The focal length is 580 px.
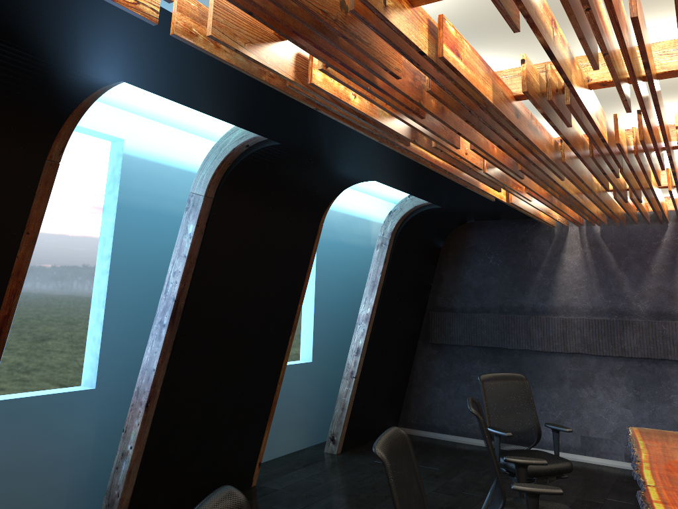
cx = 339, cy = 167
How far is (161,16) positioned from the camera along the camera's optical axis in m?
2.52

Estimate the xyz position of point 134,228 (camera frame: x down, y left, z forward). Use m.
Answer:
(0.58, 1.94, 5.51)

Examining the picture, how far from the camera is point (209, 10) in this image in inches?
95.8

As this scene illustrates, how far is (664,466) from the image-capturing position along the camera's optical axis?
13.1 feet

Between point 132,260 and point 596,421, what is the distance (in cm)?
591

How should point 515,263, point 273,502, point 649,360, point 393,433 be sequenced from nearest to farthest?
point 393,433, point 273,502, point 649,360, point 515,263

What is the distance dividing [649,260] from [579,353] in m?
1.48

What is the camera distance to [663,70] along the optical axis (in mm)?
3083

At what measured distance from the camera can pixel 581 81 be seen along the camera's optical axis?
307 cm

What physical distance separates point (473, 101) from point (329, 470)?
5.12 meters

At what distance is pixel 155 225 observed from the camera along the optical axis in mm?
5734

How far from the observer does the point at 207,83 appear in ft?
10.8

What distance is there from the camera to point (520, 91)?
348 centimetres

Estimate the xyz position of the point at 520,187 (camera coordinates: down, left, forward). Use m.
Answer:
(0.20, -1.74, 5.59)

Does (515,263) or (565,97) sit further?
(515,263)

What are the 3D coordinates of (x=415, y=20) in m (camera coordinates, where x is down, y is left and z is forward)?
(-0.63, -0.33, 2.47)

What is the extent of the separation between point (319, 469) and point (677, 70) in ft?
18.3

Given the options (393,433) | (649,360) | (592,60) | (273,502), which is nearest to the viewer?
(592,60)

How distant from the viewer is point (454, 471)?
6.62 m

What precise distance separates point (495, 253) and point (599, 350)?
180cm

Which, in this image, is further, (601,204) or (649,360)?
(649,360)

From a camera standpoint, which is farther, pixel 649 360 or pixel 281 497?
pixel 649 360

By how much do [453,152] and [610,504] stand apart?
13.6 feet
